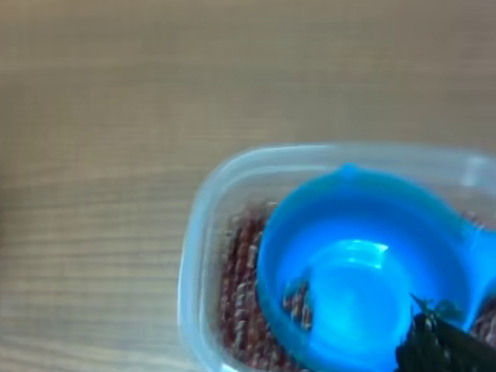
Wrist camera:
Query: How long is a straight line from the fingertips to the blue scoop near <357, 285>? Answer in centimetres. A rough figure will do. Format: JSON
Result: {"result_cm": 15}
